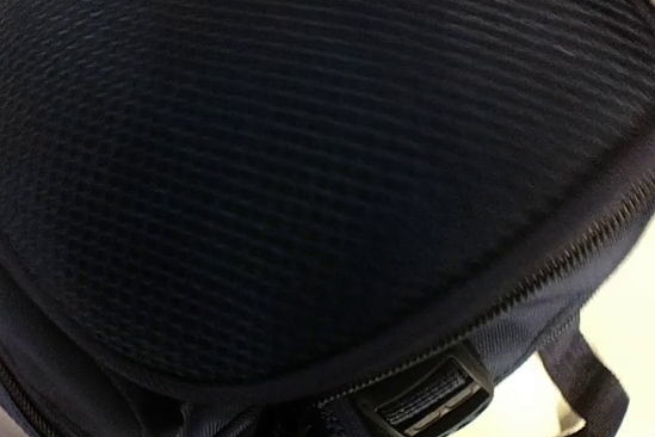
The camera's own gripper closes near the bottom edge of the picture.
viewer distance to the strap buckle @ (437, 400) ... 95 millimetres
distance from camera to the bag @ (282, 149) ... 74 millimetres
the strap buckle @ (437, 400) lateral position vs fingertips ... Right by 37 millimetres
Fingers up or down in cam image for the bag @ (282, 149) ... Up
